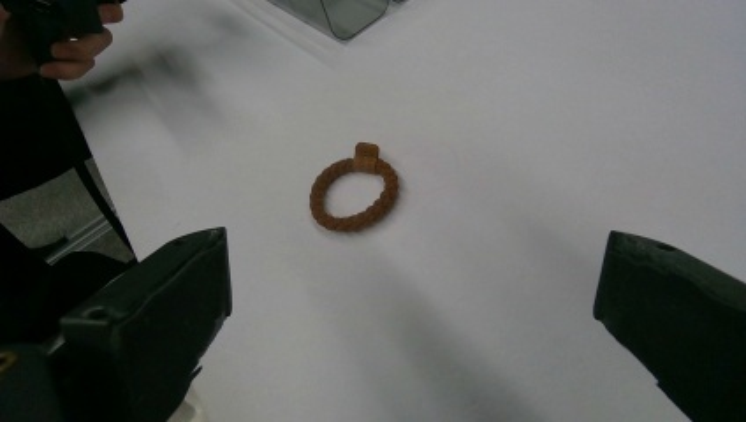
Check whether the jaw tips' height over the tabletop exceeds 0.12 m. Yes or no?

no

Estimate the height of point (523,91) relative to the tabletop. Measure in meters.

0.000

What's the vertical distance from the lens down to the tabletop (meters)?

0.178

